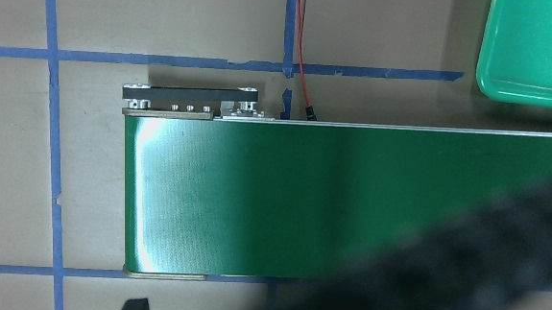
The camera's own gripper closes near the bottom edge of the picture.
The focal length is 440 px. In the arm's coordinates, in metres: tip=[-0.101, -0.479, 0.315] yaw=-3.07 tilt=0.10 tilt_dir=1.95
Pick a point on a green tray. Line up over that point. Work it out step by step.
Green tray: at (515, 65)
Going straight down, the gripper lands at: (253, 156)
Error right in the picture ~ 0.280 m
Error up in the picture ~ 0.078 m
Picture right, in the arm's axes = (cos(yaw), sin(yaw)) = (cos(-3.07), sin(-3.07)) = (-0.997, -0.072)
Picture up, in the arm's axes = (-sin(yaw), cos(yaw)) = (0.072, -0.997)
Move = error right * picture right + error up * picture up = 0.280 * (-0.997, -0.072) + 0.078 * (0.072, -0.997) = (-0.274, -0.098) m
New position = tip + move = (-0.101, -0.479) + (-0.274, -0.098) = (-0.375, -0.577) m
Distance to move = sqrt((-0.274)**2 + (-0.098)**2) = 0.291 m
Lined up already (within 0.02 m)? 0.291 >= 0.02, so no
